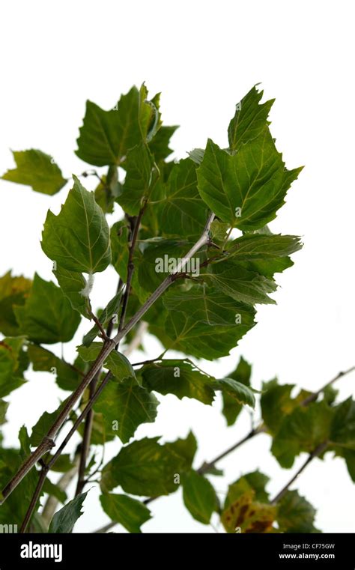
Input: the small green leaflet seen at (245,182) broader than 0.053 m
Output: yes
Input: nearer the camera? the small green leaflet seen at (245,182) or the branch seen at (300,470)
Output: the small green leaflet
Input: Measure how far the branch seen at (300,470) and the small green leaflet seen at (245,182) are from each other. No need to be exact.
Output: 25 in
